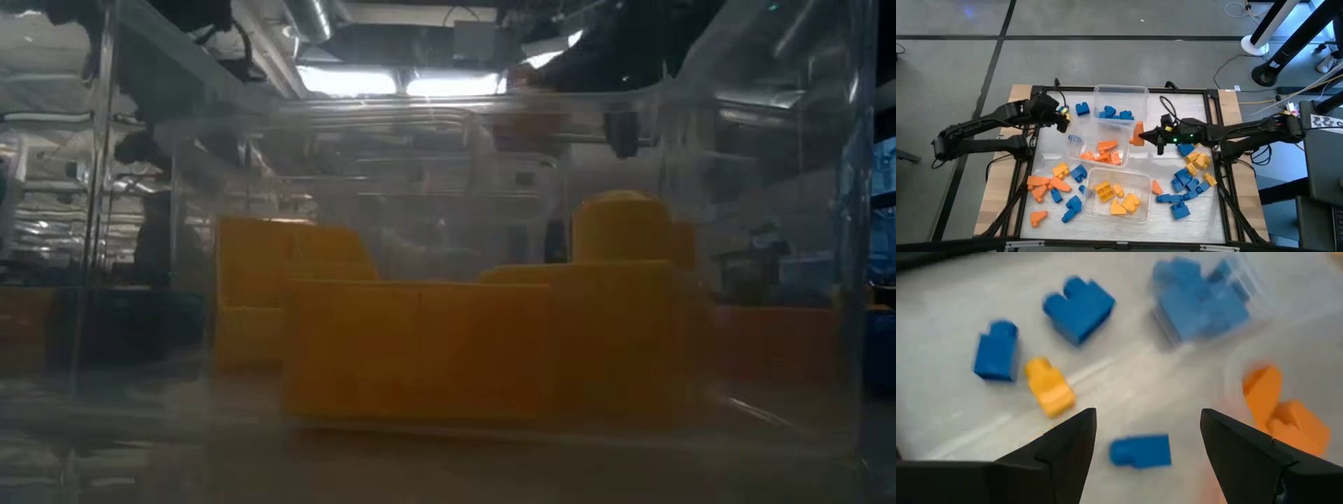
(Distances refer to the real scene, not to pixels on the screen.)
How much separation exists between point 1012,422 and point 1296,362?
1.327ft

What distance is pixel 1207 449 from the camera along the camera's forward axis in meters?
0.10

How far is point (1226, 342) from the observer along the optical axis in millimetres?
321

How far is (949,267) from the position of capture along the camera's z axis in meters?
0.25

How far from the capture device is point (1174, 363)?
0.29 m

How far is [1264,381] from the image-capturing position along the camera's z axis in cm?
31.4

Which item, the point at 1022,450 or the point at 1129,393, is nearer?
the point at 1022,450

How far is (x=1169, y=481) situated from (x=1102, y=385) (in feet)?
0.43

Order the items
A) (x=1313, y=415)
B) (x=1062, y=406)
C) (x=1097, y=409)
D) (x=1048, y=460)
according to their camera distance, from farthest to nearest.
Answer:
(x=1313, y=415)
(x=1097, y=409)
(x=1062, y=406)
(x=1048, y=460)

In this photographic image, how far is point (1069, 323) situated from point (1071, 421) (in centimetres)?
16.7

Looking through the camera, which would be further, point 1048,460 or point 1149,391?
point 1149,391

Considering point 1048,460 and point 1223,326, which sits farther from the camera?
point 1223,326

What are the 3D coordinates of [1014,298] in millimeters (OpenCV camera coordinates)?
(-124, -94, 262)

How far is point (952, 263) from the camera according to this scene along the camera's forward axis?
0.835 ft

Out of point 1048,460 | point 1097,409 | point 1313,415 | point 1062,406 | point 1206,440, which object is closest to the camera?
point 1048,460

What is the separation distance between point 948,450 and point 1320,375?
500 millimetres

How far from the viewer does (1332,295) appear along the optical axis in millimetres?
404

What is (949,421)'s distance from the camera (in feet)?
0.71

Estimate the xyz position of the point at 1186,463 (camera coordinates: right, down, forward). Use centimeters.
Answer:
(7.7, 9.7, 26.4)

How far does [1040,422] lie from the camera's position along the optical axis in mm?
236

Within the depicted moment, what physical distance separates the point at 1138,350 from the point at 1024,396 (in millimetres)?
144

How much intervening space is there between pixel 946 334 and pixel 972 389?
0.218ft

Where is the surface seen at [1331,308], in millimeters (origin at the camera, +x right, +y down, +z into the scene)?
(370, -125, 395)
